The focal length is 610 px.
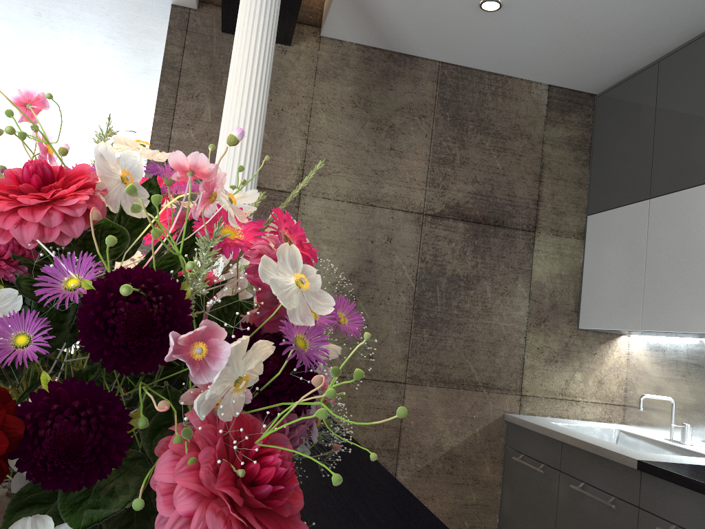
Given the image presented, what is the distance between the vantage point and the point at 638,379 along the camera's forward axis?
3751mm

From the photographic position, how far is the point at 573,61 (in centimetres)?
357

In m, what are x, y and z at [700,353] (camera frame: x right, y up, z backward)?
(1.88, -0.48, -3.30)

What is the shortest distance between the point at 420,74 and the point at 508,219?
3.42ft

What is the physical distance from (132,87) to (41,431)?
16.3 feet

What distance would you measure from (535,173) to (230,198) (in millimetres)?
3566

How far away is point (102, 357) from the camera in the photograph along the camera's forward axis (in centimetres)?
40

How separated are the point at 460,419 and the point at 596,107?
7.14ft

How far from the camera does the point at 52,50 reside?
4318 mm

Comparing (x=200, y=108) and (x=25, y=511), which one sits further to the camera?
(x=200, y=108)

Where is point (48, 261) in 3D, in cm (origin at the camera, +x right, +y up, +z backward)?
(-28, 0, -56)

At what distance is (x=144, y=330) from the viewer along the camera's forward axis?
405mm

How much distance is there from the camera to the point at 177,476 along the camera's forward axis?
402 mm

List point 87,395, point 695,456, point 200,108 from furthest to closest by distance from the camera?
point 200,108
point 695,456
point 87,395

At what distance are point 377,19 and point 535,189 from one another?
142 centimetres

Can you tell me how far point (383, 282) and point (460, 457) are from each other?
1.13 metres

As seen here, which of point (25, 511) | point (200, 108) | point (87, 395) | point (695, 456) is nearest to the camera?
point (87, 395)

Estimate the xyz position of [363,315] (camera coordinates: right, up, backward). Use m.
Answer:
(0.07, -0.30, -3.54)

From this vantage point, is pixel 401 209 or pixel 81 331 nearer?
pixel 81 331

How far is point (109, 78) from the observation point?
4.72 metres

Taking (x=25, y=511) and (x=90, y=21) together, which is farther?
(x=90, y=21)

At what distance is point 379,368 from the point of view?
3.54 metres

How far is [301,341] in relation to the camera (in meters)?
0.47
